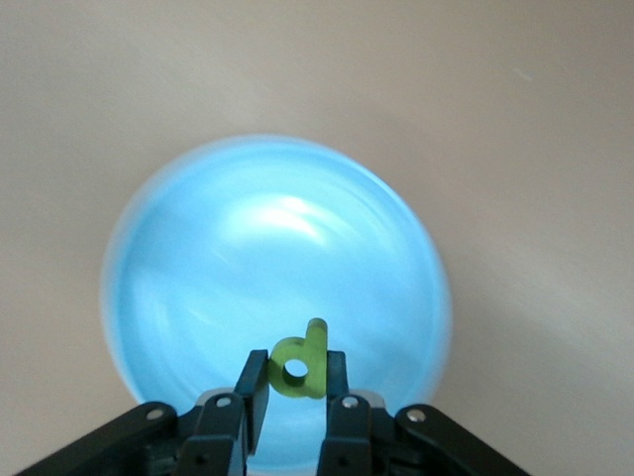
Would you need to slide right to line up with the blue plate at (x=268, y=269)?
No.

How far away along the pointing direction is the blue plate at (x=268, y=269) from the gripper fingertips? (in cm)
8 centimetres.

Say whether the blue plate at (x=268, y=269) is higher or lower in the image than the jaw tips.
Higher.

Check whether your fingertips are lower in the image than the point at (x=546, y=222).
Yes.

